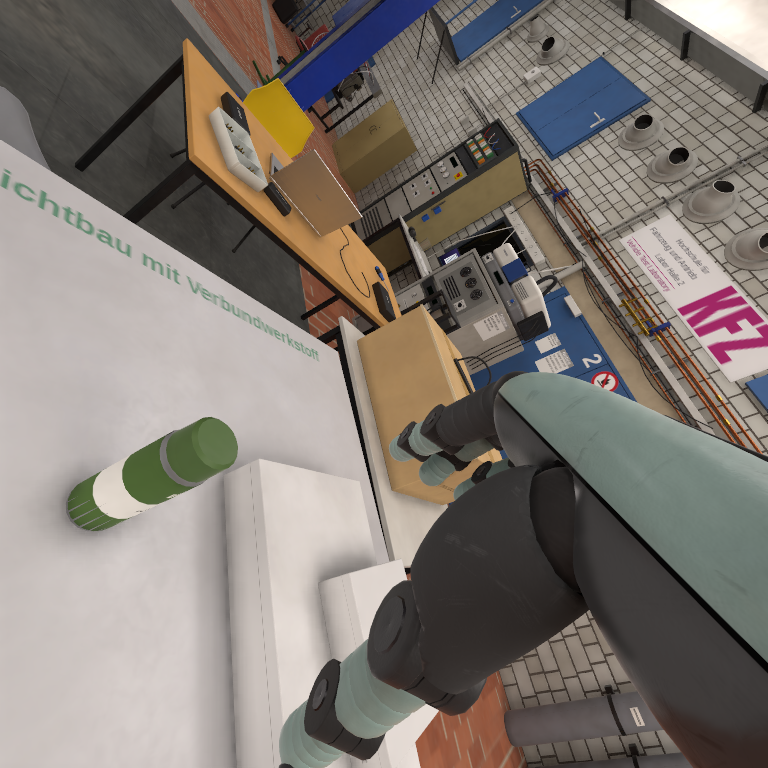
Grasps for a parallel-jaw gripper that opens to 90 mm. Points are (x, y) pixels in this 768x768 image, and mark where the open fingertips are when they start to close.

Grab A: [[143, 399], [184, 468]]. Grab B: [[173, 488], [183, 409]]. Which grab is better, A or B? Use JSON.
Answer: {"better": "B", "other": "finger_hits_object"}

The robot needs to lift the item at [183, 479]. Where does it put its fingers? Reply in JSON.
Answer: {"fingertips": [[176, 420], [213, 486]]}

